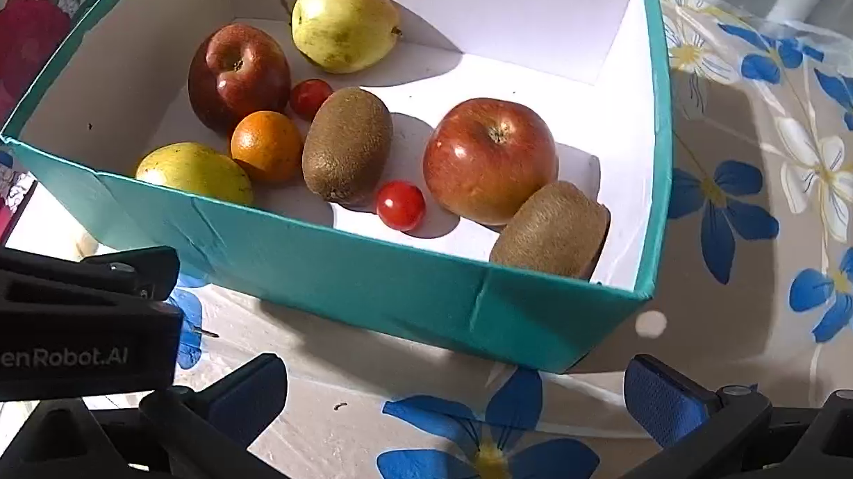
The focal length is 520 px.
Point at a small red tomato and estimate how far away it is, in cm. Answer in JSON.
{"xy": [402, 208], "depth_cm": 26.7}
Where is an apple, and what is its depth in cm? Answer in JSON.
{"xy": [490, 151], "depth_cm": 24.2}
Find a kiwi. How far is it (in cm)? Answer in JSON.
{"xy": [556, 233], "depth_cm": 23.0}
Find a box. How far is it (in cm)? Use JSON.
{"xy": [549, 23], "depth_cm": 30.4}
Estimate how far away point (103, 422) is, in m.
0.072
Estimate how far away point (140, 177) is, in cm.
21.9
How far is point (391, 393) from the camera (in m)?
0.243
